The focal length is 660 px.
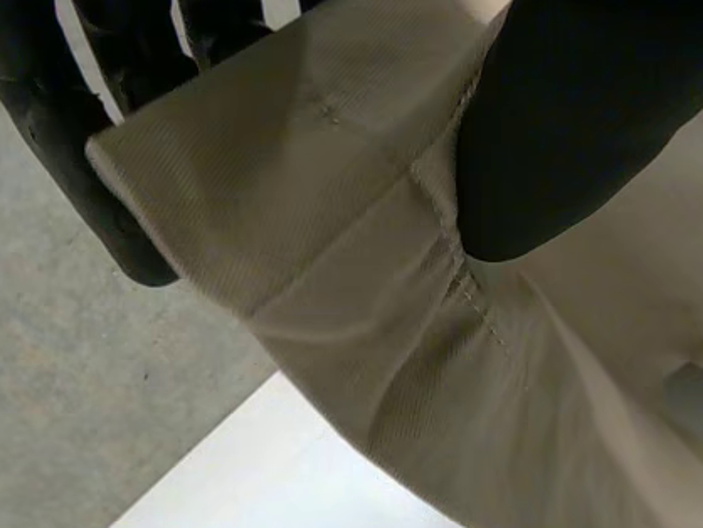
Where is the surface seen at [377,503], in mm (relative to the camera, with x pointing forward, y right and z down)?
(486, 19, 178)

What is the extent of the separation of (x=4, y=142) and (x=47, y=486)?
350mm

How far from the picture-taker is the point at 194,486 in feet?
2.133

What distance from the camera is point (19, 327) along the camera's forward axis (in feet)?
2.065

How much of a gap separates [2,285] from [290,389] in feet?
1.011

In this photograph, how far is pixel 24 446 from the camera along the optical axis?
25.29 inches

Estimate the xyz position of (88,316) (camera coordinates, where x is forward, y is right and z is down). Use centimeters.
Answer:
(66.0, -27.0, 5.4)

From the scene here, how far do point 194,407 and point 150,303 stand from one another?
0.422 ft

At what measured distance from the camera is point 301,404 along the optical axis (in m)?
0.668

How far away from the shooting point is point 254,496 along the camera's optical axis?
577 millimetres

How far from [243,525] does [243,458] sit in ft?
0.322

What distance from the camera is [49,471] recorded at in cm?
65.6

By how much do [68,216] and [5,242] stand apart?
63mm

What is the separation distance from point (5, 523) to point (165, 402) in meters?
0.197

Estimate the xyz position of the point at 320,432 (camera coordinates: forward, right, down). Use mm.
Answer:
(602, -29, 156)

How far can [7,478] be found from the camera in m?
0.637

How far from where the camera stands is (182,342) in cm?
71.0

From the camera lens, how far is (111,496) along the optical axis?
687 mm
